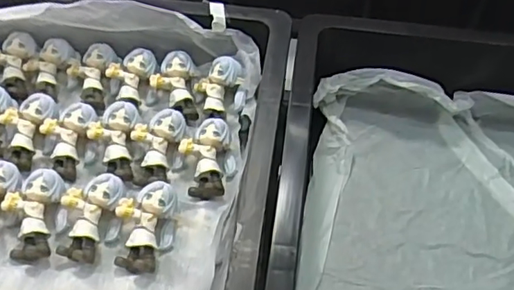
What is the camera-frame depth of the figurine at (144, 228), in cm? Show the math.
Opposite edges: (160, 180), (129, 271)
Real size across the line of sight ≈ 6.5 cm
Size in the image = sqrt((160 - 129)^2 + (271 - 180)^2) = 96 px
Focal length ≈ 550 px
Depth = focal length * real size / size in the image = 550 * 6.5 / 96 = 37.2 cm
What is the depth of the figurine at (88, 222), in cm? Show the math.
Opposite edges: (107, 172), (68, 258)
Real size across the line of sight ≈ 6.4 cm
Size in the image = sqrt((107 - 68)^2 + (258 - 172)^2) = 94 px
Depth = focal length * real size / size in the image = 550 * 6.4 / 94 = 37.4 cm
